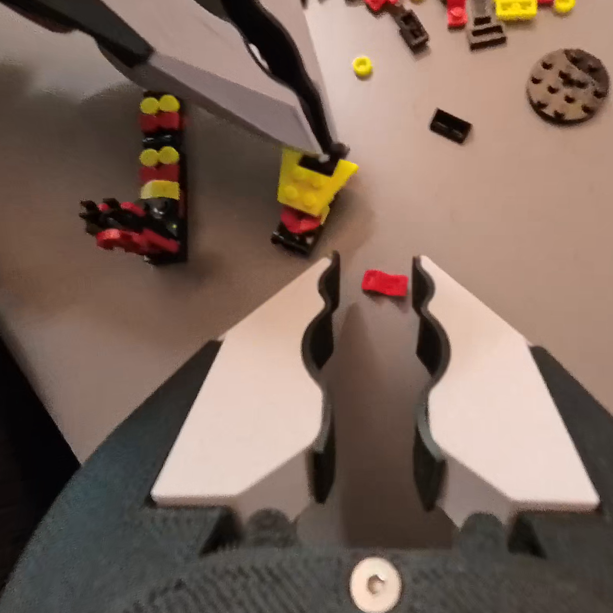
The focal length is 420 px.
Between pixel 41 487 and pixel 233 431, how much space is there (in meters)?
0.145

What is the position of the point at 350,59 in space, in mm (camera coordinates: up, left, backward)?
(110, -21, -183)

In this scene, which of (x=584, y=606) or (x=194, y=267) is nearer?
(x=584, y=606)

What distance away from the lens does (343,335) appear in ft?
0.546

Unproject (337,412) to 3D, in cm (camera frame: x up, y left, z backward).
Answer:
(-4.0, -1.3, -16.3)

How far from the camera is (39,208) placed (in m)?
0.212

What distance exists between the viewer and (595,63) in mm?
149

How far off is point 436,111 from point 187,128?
0.111m

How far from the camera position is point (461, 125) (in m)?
0.162

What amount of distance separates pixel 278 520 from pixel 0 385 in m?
0.179

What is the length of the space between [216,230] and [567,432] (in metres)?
0.156

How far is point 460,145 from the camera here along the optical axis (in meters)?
0.165

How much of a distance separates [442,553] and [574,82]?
0.602 feet

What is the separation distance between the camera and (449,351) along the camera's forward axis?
0.290 feet

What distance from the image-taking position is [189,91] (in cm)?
12.5

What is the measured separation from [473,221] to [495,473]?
0.392ft

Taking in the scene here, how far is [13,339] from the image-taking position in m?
0.205

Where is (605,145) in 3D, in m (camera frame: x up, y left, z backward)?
(0.065, -0.120, -0.148)

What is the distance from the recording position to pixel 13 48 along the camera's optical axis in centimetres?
23.1
